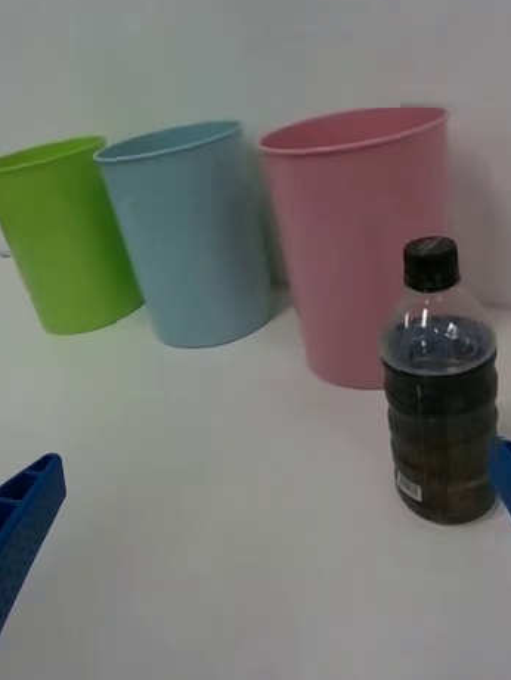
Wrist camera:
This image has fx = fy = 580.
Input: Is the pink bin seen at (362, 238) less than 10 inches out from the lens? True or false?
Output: False
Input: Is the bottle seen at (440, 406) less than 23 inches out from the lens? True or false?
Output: True
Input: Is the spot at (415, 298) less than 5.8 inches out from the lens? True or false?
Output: False
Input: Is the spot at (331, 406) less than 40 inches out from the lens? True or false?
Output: True
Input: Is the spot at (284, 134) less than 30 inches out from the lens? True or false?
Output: True
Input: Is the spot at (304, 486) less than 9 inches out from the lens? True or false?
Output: False
